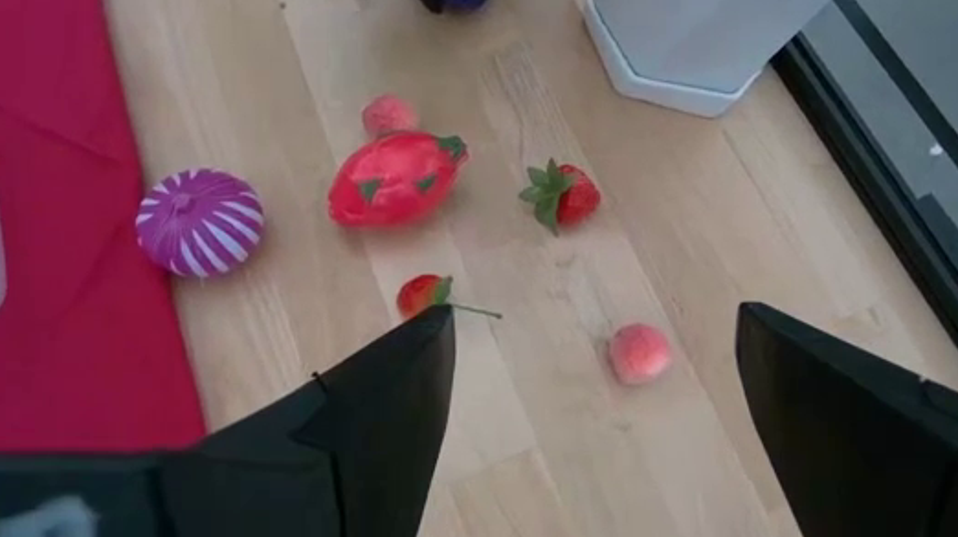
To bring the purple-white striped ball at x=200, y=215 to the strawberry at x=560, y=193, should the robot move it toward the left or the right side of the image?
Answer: right
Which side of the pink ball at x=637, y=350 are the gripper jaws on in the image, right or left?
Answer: left
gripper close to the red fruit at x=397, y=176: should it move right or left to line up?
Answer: left
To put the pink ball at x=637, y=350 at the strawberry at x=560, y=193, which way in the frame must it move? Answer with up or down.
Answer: up
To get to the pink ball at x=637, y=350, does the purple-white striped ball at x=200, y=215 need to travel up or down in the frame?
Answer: down
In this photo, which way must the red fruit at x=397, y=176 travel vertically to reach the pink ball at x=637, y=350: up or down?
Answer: down
